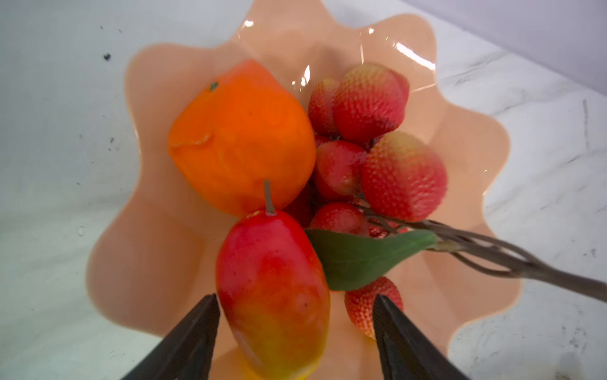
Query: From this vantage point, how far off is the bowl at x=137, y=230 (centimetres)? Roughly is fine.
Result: 10
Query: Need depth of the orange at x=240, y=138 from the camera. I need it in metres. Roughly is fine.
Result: 0.09
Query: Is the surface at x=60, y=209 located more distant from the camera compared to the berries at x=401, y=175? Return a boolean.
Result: true
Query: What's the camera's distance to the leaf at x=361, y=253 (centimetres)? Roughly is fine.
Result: 10
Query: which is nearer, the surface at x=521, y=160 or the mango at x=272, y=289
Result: mango at x=272, y=289
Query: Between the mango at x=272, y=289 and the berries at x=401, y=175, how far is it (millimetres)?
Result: 67
